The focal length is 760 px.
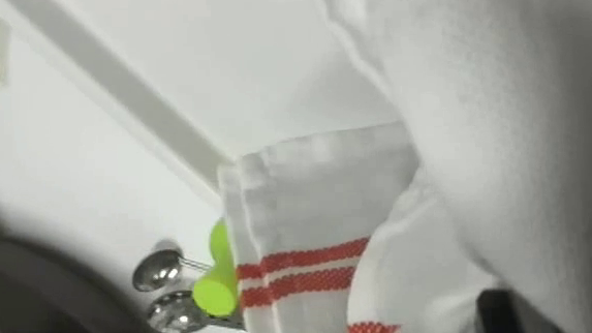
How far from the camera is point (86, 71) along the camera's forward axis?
44.6 centimetres

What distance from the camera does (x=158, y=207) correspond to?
0.51m

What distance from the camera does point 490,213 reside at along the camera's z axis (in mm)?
134

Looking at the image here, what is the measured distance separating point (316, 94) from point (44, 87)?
0.18 m

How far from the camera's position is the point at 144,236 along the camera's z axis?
1.734ft

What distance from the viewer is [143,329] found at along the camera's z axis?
0.57 metres

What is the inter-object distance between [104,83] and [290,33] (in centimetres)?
11.4

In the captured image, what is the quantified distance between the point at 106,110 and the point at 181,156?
0.05 meters

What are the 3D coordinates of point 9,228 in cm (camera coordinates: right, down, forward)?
(-20.0, 4.5, 57.4)

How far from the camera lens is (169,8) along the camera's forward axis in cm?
42.6

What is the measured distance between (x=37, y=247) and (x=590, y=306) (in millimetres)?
499

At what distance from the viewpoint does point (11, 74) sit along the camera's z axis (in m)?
0.50

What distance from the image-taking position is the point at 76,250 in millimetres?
560

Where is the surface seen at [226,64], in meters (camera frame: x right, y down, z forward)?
(-0.036, -0.055, 0.432)

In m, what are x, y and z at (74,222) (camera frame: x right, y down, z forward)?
(-0.149, 0.040, 0.546)

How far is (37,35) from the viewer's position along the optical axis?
0.44 m

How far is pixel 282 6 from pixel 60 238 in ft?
0.86

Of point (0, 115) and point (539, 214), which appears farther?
point (0, 115)

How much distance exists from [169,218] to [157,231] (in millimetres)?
17
